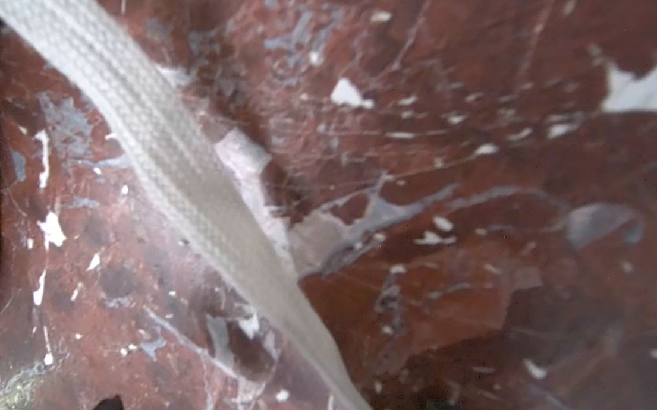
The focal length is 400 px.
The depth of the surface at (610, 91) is 7.8 centimeters.
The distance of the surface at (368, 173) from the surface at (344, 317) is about 3.4 centimeters.
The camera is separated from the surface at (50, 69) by 9.6 centimeters.
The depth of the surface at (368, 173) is 8.9 centimeters.
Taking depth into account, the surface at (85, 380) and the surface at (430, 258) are 11.6 centimeters apart.
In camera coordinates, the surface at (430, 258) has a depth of 9.2 centimeters.
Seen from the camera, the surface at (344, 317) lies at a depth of 10.0 centimeters.
